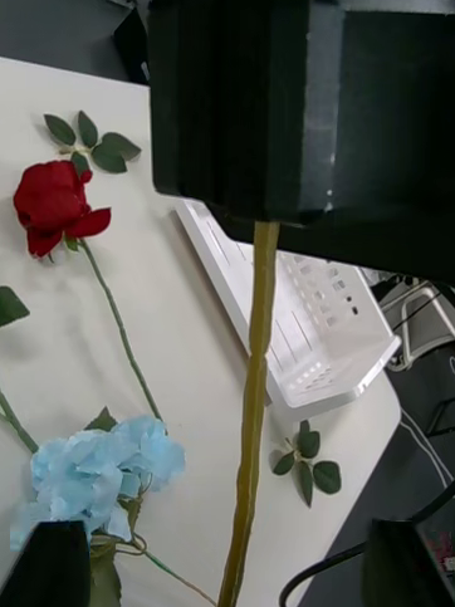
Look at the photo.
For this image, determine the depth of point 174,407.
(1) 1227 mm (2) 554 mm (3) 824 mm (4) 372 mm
2
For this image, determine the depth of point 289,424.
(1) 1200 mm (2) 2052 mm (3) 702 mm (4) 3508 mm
3
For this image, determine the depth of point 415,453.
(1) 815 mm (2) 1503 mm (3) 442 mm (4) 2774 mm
4
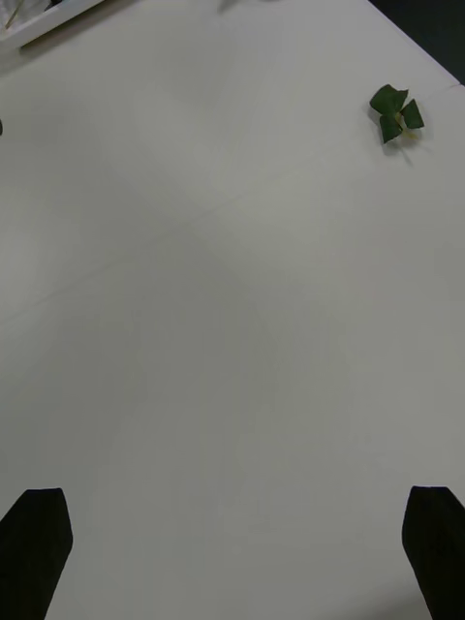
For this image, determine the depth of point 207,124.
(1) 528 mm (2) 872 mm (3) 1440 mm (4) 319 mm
1
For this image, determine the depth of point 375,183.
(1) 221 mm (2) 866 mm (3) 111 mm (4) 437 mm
4
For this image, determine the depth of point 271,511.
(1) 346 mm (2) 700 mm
1
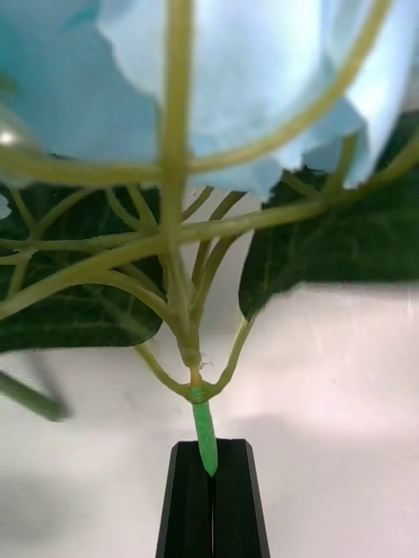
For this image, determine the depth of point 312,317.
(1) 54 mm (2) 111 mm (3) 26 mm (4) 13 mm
2
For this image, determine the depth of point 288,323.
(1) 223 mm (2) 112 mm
2
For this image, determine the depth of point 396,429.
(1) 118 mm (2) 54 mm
1
